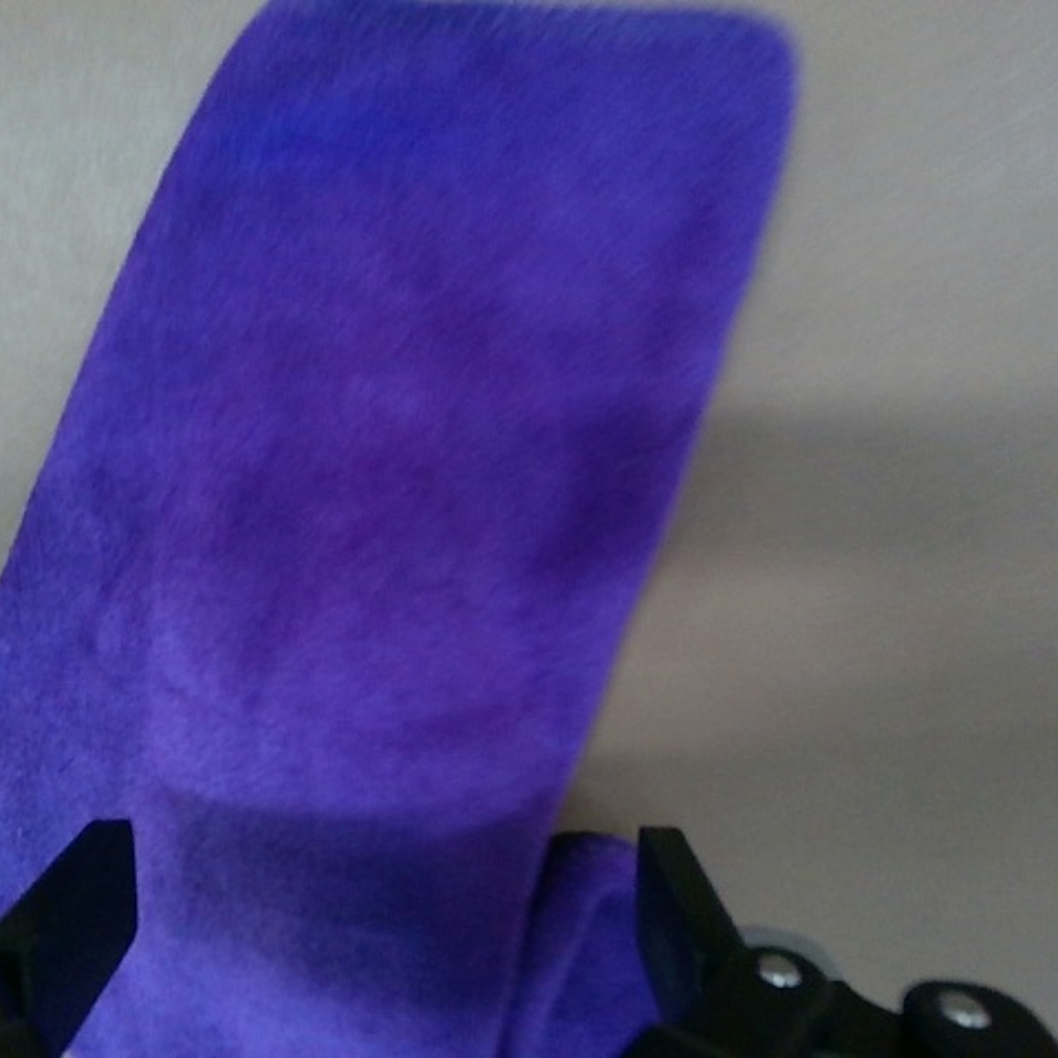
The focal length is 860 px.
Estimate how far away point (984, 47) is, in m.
0.15
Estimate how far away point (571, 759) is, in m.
0.17
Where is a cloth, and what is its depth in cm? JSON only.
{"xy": [320, 583], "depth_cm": 15.4}
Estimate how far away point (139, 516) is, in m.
0.16
